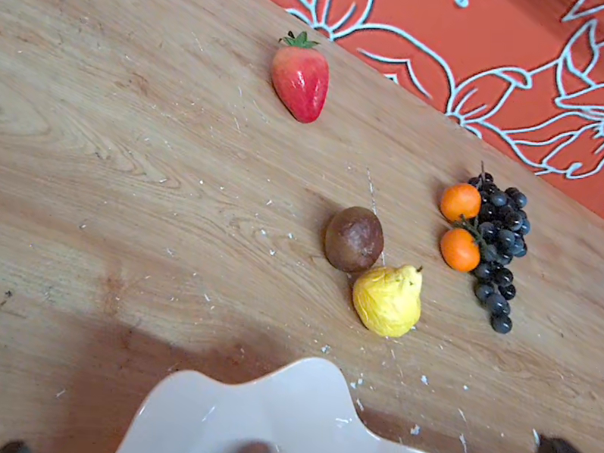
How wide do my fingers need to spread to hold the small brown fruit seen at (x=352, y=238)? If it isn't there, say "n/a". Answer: ~5.1 cm
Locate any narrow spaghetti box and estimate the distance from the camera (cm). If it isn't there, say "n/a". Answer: n/a
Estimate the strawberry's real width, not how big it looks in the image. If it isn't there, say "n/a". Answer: ~6.0 cm
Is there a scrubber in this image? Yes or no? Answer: no
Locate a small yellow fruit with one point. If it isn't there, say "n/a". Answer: (x=388, y=301)
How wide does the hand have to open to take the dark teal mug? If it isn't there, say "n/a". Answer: n/a
